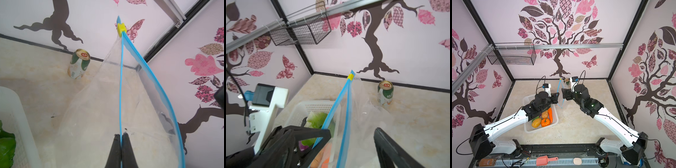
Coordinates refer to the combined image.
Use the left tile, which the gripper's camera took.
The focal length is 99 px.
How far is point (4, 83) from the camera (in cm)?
28.6
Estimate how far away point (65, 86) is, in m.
0.388
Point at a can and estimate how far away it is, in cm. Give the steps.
Pixel: (79, 64)
Edge pixels: (74, 79), (84, 49)
Apparent span = √((84 − 74)² + (79 − 49)²) = 32 px
Real span ≈ 12.0 cm
Depth = focal length × real span ÷ apparent span = 99 × 12.0 ÷ 32 = 37.1 cm
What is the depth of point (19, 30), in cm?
38.6
